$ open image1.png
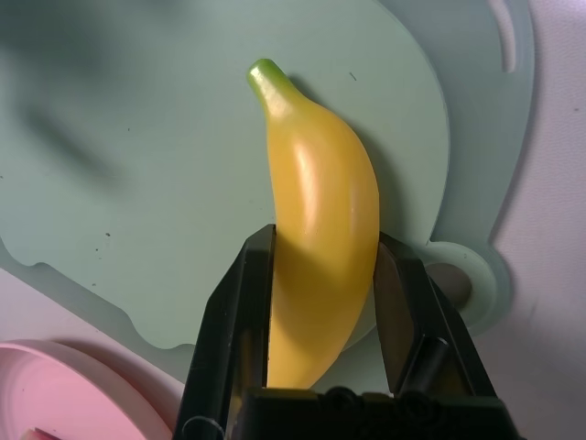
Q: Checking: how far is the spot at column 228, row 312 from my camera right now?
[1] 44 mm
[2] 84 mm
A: 2
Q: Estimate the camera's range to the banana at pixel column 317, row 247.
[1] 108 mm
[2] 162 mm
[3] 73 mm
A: 1
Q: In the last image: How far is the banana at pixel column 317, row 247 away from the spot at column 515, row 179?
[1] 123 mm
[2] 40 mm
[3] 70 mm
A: 3
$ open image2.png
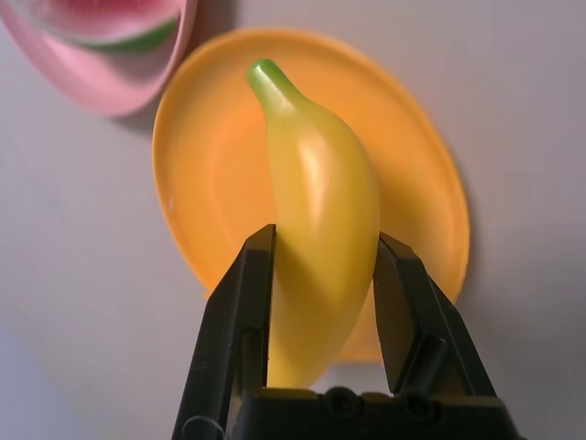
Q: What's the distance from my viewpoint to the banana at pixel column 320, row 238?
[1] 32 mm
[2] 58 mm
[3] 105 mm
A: 3
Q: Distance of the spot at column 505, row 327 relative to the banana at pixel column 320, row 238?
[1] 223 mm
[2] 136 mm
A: 2
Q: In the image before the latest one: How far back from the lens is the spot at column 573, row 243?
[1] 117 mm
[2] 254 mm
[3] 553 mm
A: 1
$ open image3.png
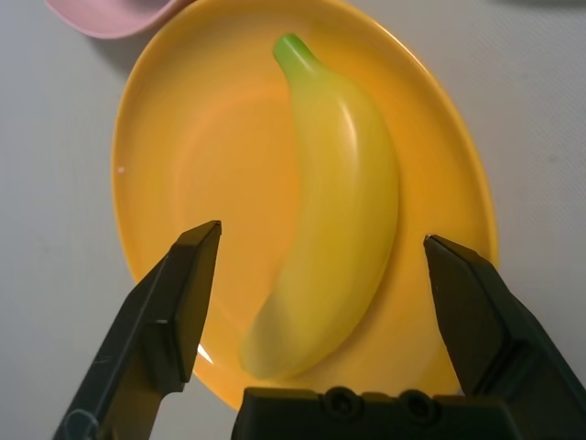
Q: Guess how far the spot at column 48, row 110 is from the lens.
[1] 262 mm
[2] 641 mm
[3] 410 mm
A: 1
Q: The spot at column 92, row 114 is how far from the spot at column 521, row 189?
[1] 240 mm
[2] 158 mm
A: 1
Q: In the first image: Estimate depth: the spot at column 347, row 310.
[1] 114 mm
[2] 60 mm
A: 1
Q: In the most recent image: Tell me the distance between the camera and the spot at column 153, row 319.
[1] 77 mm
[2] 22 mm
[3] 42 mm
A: 1
